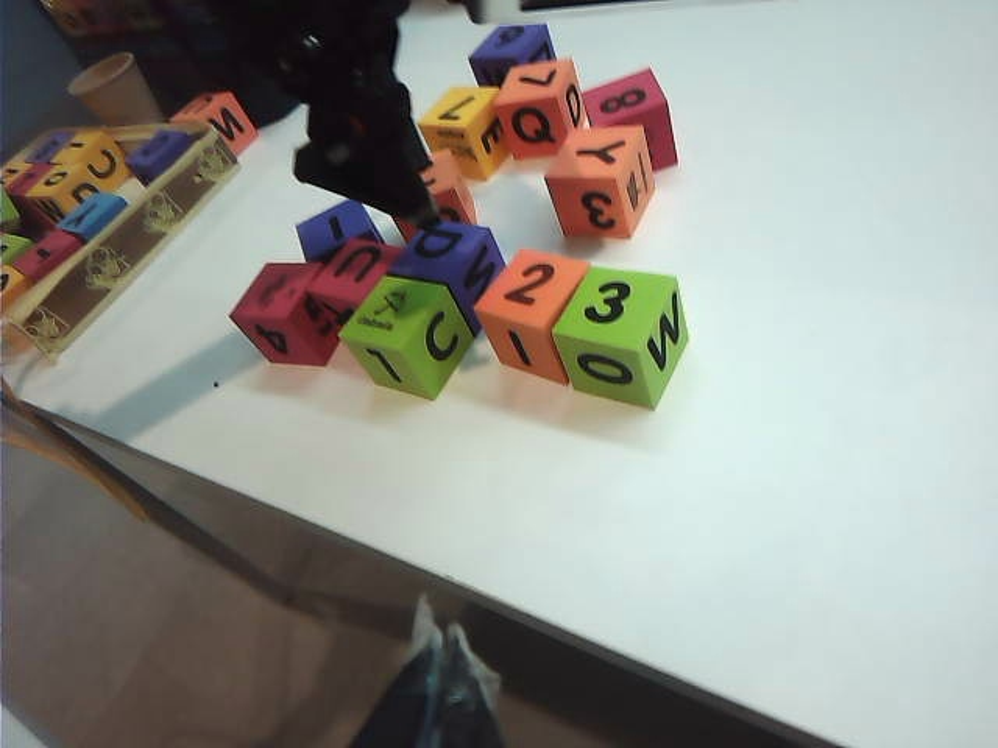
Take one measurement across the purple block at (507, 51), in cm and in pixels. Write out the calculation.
Actual span ≈ 6.9 cm
Opposite edges: (472, 69), (548, 31)
Span in the image = √((548 − 472)² + (69 − 31)²) = 85 px
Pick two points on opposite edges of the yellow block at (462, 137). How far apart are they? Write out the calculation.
Actual span ≈ 7.1 cm
Opposite edges: (455, 87), (469, 176)
Span in the image = √((469 − 455)² + (176 − 87)²) = 90 px
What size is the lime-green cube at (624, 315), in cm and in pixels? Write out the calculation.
Actual span ≈ 6.9 cm
Opposite edges: (605, 397), (635, 271)
Span in the image = √((635 − 605)² + (397 − 271)²) = 130 px
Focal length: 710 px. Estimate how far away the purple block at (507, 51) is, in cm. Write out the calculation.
Depth = focal length × actual span / span in the image = 710 × 6.9 / 85 = 57.6 cm
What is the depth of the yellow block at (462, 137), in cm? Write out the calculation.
Depth = focal length × actual span / span in the image = 710 × 7.1 / 90 = 56.0 cm
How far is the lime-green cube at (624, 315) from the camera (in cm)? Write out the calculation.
Depth = focal length × actual span / span in the image = 710 × 6.9 / 130 = 37.7 cm
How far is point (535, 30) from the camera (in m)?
0.59
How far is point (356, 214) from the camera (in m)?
0.50
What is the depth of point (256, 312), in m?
0.46
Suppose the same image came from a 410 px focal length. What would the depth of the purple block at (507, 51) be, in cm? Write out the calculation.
Depth = focal length × actual span / span in the image = 410 × 6.9 / 85 = 33.3 cm
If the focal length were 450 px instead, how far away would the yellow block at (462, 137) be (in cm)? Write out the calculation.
Depth = focal length × actual span / span in the image = 450 × 7.1 / 90 = 35.5 cm
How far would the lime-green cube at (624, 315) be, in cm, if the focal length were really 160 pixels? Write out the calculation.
Depth = focal length × actual span / span in the image = 160 × 6.9 / 130 = 8.5 cm
